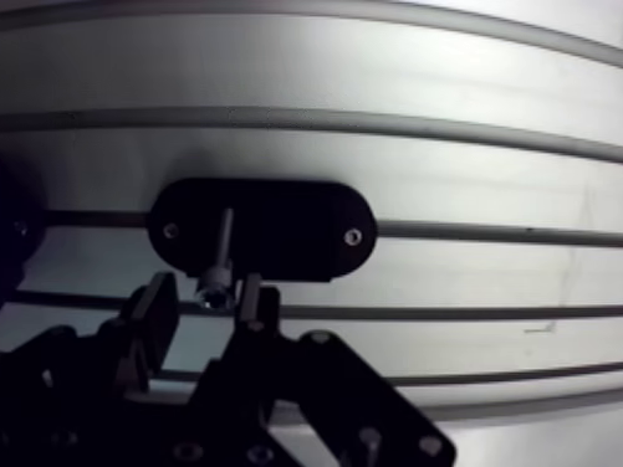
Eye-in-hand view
Could you check if the spot at pixel (x=604, y=165) is closer to the camera than 30 centimetres? Yep.
If you stretched a string from the spot at pixel (x=115, y=249) straight to the spot at pixel (x=484, y=421), how long would it be? Roughly 24.8 centimetres.
Compute the depth of the spot at pixel (x=260, y=49) in camera coordinates. Maybe 18.5 centimetres.
Along the viewing direction, how far away is the spot at pixel (x=115, y=249)? Close to 22.4 centimetres.
Which is farther from the spot the photo was taken from, the spot at pixel (x=575, y=143) or the spot at pixel (x=592, y=359)? Probably the spot at pixel (x=592, y=359).
distance camera the spot at pixel (x=73, y=147) Maybe 19.9 centimetres.
Estimate how far the spot at pixel (x=592, y=359) lies from the spot at pixel (x=604, y=165) in the physical scene. ~14.0 centimetres
